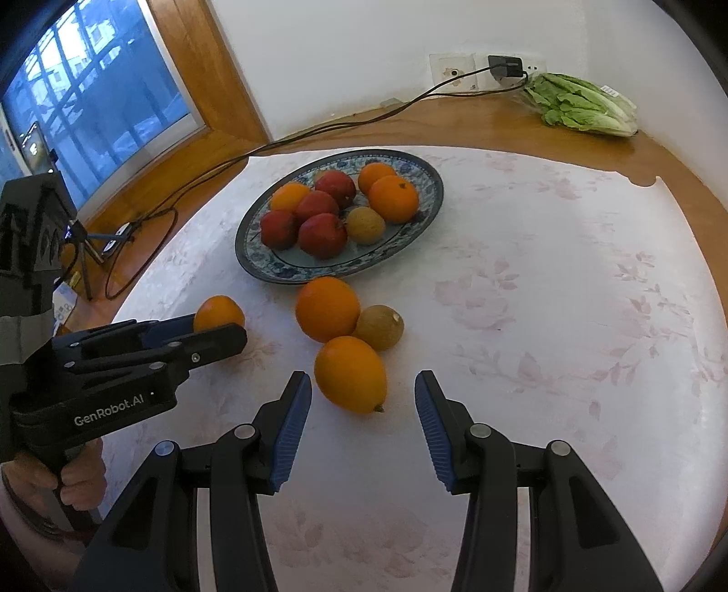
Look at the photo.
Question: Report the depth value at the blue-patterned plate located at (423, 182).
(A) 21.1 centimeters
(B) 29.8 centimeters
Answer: A

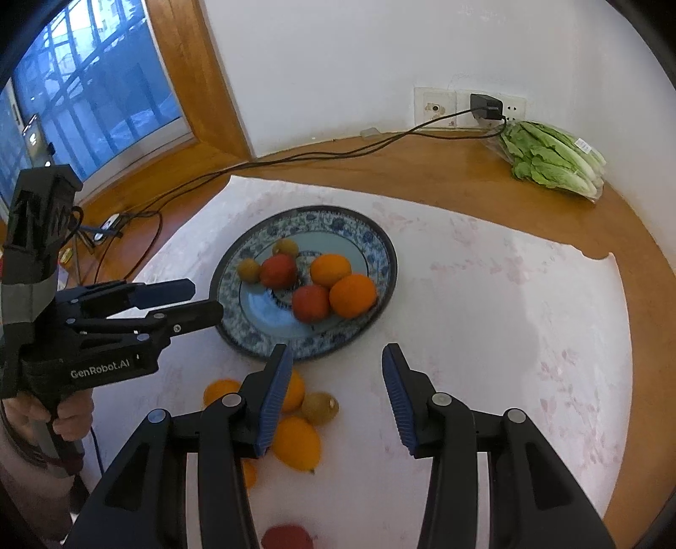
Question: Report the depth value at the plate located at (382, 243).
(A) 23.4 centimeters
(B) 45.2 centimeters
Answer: A

